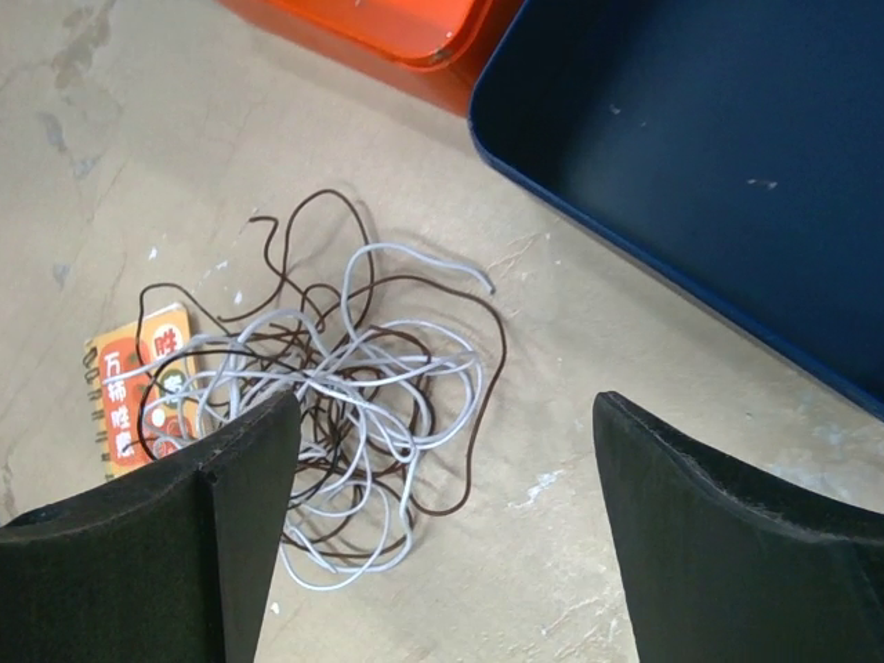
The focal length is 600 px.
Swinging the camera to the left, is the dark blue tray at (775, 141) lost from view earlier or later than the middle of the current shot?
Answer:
earlier
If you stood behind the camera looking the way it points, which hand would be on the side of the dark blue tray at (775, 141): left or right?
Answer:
right
